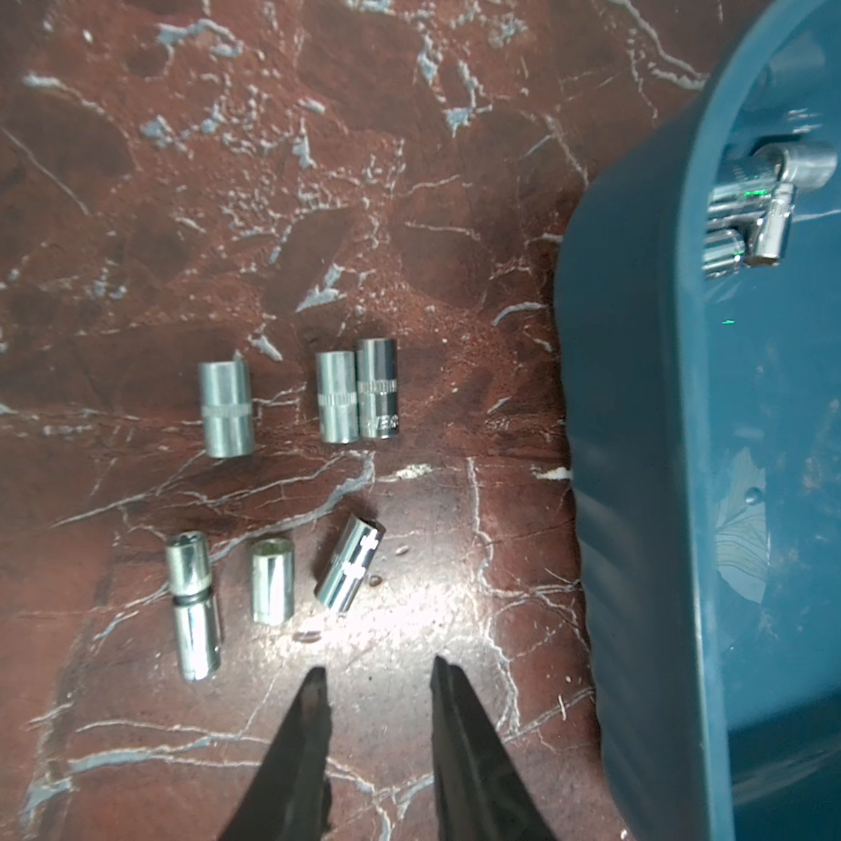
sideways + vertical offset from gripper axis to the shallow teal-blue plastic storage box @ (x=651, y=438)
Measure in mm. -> right: 54, up: 42
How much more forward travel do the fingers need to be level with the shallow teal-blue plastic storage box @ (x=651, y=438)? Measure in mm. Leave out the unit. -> 21
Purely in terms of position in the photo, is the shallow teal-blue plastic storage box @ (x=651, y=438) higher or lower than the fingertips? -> higher
